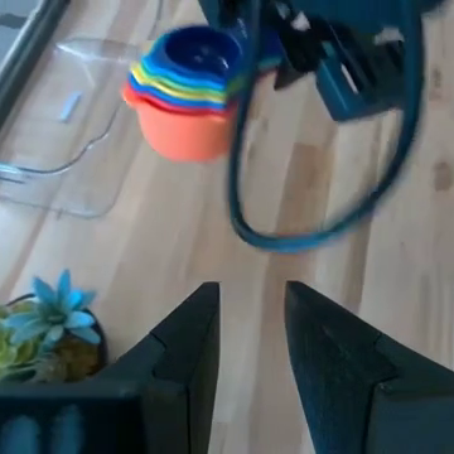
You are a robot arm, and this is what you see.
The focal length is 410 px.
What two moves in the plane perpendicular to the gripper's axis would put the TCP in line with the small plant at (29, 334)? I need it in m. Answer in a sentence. The gripper should go 0.133 meters to the left and 0.097 meters down.
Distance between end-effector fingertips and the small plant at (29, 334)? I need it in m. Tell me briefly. Approximately 0.207 meters.
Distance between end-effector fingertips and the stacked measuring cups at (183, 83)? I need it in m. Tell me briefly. Approximately 0.179 meters.
